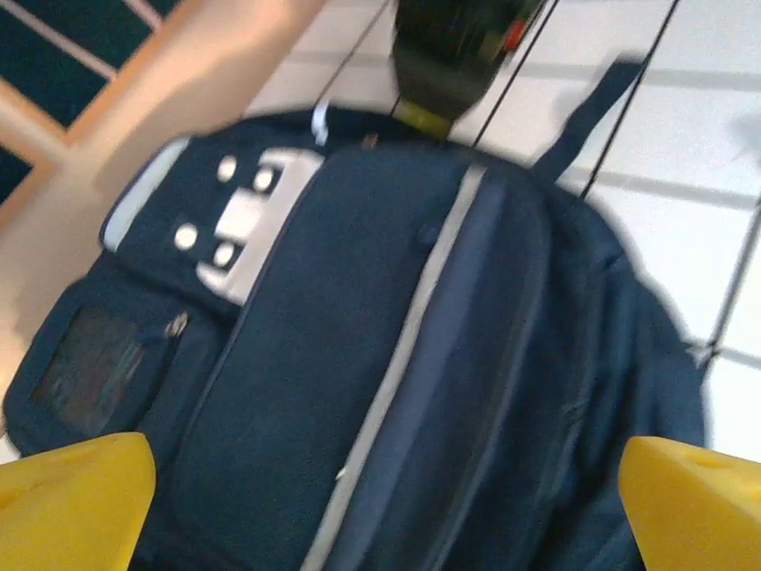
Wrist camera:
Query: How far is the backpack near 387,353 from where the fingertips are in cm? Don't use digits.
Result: Fourteen centimetres
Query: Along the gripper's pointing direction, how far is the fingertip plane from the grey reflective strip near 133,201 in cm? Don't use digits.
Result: Thirty centimetres
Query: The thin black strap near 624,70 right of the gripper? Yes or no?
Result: Yes
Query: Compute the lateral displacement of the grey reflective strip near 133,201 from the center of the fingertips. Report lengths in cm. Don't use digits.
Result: Left by twenty centimetres
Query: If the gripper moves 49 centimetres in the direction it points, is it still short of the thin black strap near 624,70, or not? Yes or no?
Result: No
